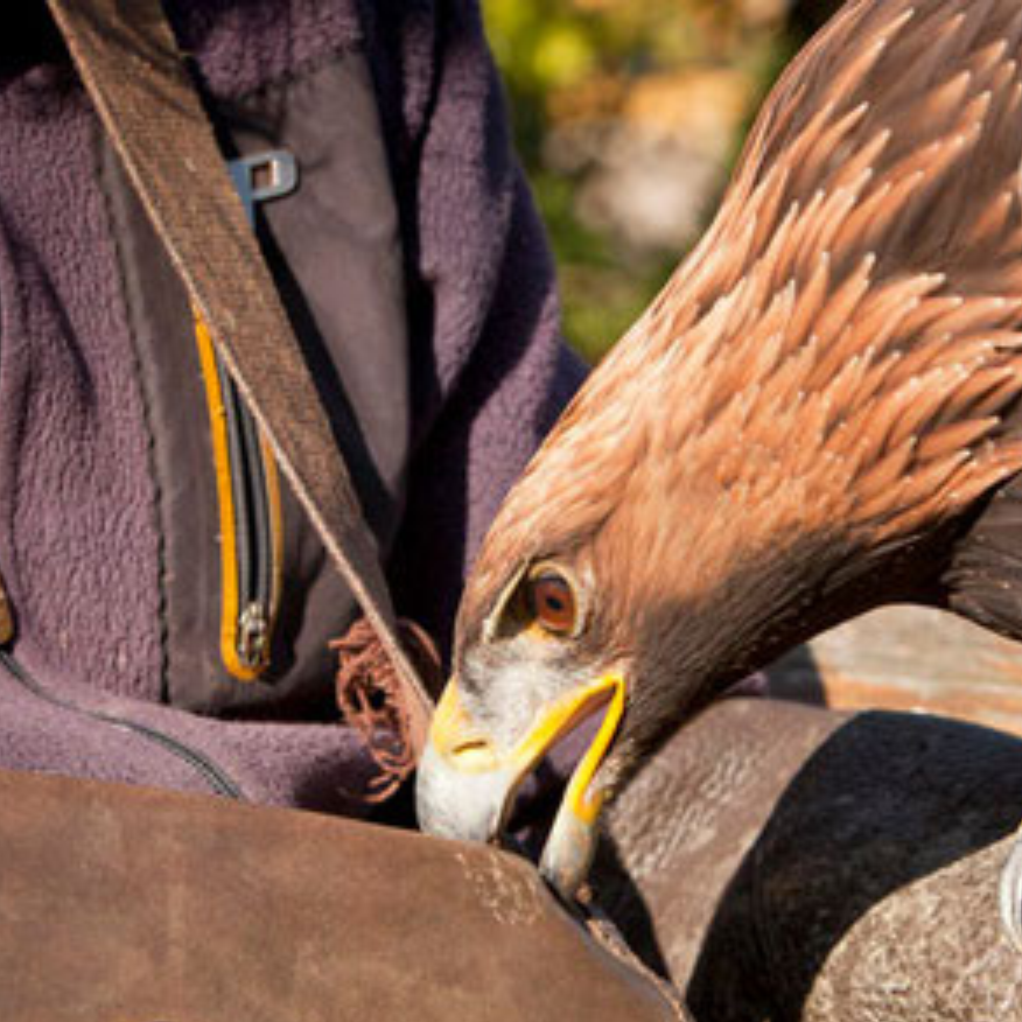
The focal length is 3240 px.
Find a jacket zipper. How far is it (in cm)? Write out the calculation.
Location: (243, 467)
Opposite edges: (243, 677), (250, 159)
Span in the image = √((250 - 243)² + (677 - 159)²) = 518 px
True span ≈ 15.6 cm
Distance from the camera = focal length · true span / span in the image = 3240 · 15.6 / 518 = 97.6 cm
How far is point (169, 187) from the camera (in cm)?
94.3
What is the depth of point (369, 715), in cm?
99.8
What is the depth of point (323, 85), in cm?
100.7
